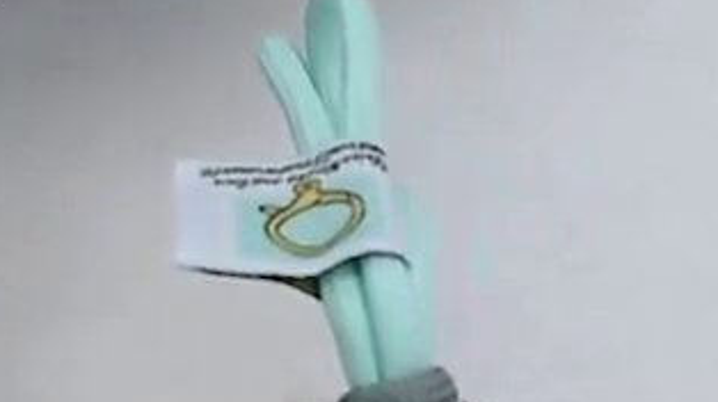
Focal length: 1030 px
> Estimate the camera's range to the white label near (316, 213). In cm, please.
about 13.9cm
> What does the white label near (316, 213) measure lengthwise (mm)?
about 29mm
